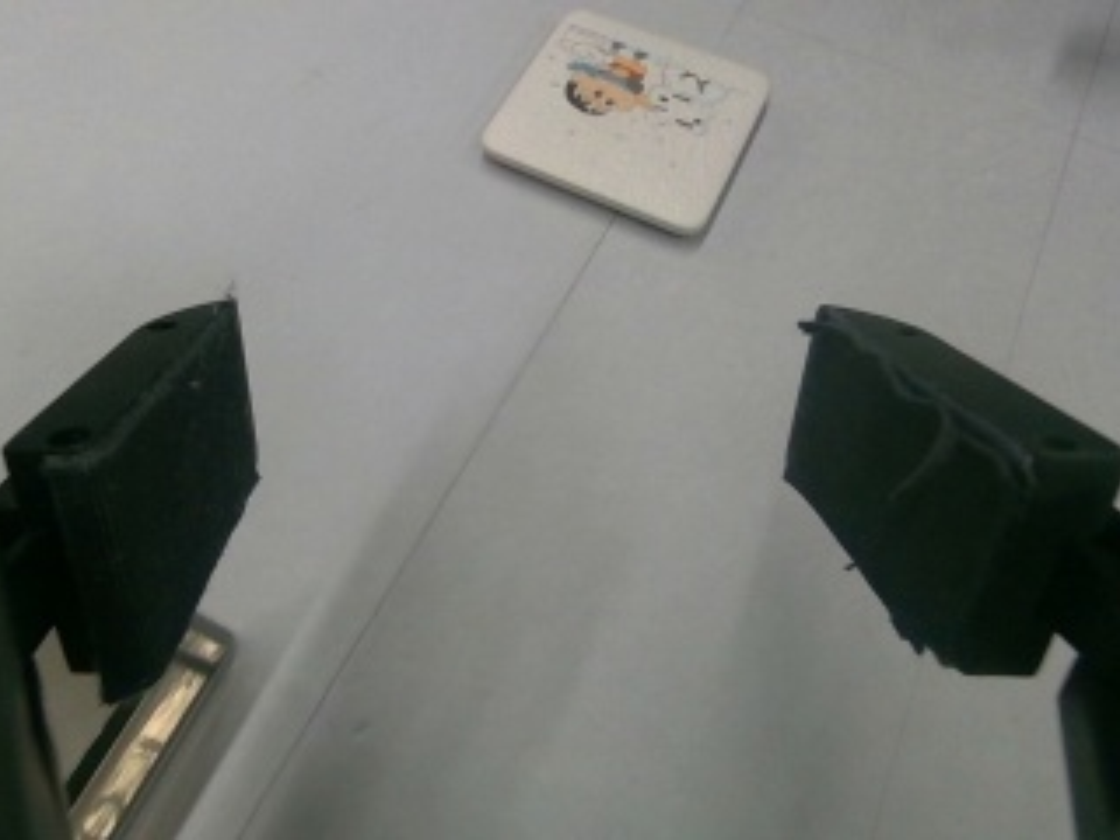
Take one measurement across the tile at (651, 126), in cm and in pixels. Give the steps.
Physical span ≈ 5.7 cm
Endpoints: (523, 74), (736, 161)
Span in the image = √((736 − 523)² + (161 − 74)²) = 230 px
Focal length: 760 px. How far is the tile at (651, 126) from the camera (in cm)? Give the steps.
Distance from the camera = focal length × physical span / span in the image = 760 × 5.7 / 230 = 18.8 cm
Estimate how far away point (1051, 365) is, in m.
0.165
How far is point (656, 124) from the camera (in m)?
0.183
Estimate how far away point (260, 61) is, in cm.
19.9
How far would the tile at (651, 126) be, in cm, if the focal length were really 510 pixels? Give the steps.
Distance from the camera = focal length × physical span / span in the image = 510 × 5.7 / 230 = 12.6 cm
